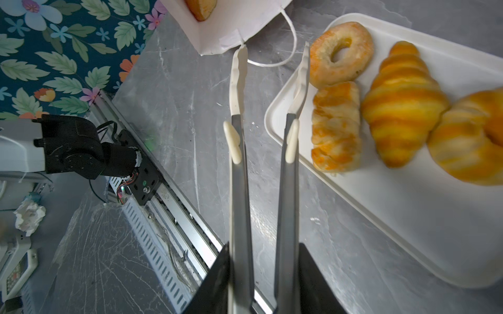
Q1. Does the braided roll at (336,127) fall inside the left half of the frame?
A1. No

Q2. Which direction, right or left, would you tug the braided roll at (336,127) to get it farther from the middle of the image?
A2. Right

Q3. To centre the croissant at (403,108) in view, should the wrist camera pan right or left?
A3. Right

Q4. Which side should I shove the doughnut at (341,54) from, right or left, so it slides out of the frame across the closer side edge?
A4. Left

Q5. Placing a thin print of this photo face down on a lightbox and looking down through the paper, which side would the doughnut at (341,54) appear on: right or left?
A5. Left

